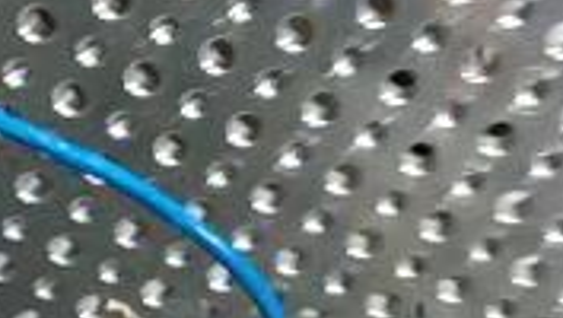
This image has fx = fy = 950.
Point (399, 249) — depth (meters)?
Looks like 0.254 m.
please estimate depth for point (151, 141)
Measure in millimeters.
It's about 248 mm away.
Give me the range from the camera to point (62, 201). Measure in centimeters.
Roughly 25.8 cm from the viewpoint.
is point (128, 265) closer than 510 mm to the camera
yes
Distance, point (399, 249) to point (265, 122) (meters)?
approx 0.050 m
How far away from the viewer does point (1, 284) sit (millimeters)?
It's about 271 mm away.
